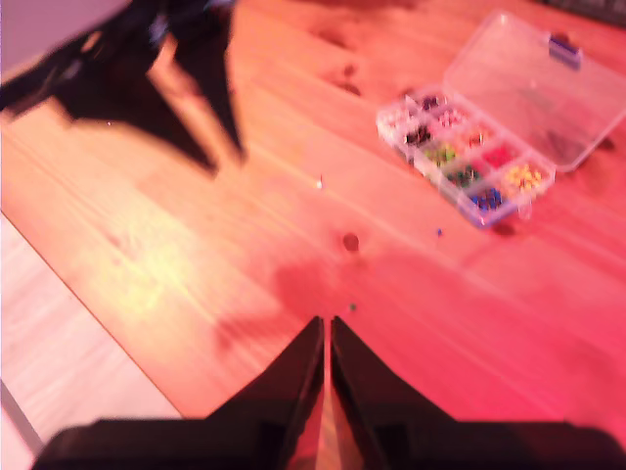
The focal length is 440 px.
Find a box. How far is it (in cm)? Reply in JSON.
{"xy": [522, 107], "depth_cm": 35.0}
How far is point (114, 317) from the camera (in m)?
0.297
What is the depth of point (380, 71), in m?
0.402
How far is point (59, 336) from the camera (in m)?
0.294
